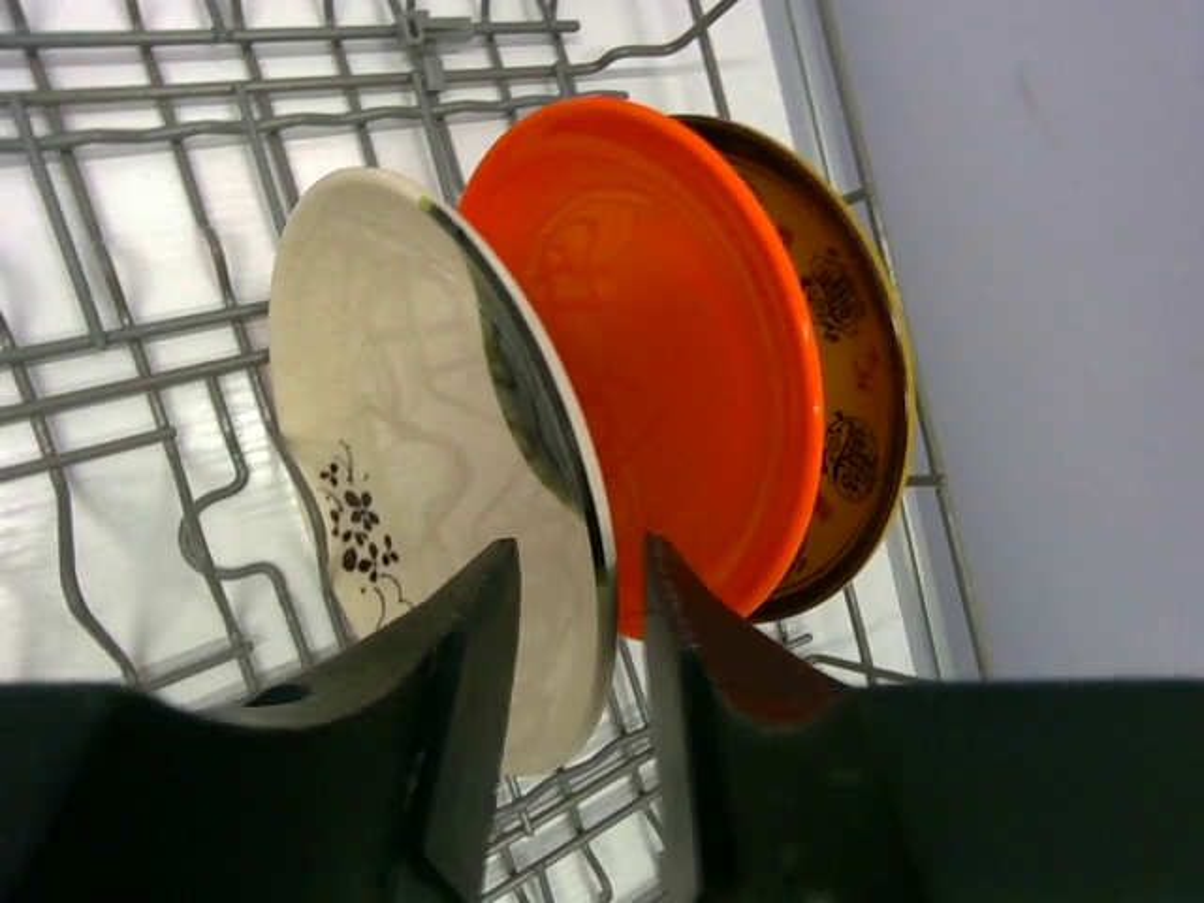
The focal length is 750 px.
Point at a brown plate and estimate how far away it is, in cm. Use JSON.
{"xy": [851, 292], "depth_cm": 18.1}
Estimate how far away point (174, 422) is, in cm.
22.2
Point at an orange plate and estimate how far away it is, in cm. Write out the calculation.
Location: (646, 254)
Endpoints: (574, 100), (765, 599)
Apparent size = √((765 - 574)² + (599 - 100)²) = 534 px
True size ≈ 13.1 cm
Depth = focal length × true size / apparent size = 750 × 13.1 / 534 = 18.4 cm
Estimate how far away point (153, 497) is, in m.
0.22
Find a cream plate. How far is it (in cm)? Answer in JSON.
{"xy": [433, 424], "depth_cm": 18.5}
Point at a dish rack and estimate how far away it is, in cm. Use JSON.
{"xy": [170, 126], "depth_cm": 22.2}
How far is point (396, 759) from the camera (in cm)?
6.3
